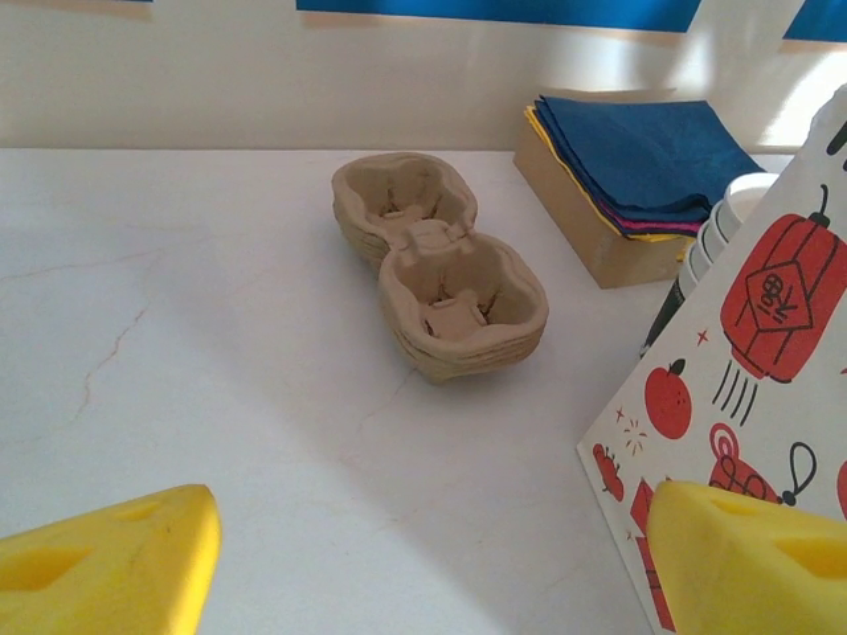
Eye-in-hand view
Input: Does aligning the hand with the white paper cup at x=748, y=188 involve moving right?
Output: Yes.
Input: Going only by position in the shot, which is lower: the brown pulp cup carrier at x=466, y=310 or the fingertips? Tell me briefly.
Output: The fingertips are lower in the shot.
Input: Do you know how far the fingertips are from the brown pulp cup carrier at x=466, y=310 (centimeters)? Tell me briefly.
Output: I'd put it at 30.1 cm.
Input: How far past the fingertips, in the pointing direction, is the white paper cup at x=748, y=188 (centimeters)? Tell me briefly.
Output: 24.1 cm or so.
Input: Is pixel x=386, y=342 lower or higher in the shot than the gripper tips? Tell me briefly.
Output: In the shot, pixel x=386, y=342 appears higher than the gripper tips.
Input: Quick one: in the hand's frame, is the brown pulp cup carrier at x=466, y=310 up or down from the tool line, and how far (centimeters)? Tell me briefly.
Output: The gripper should go 9.3 cm down.
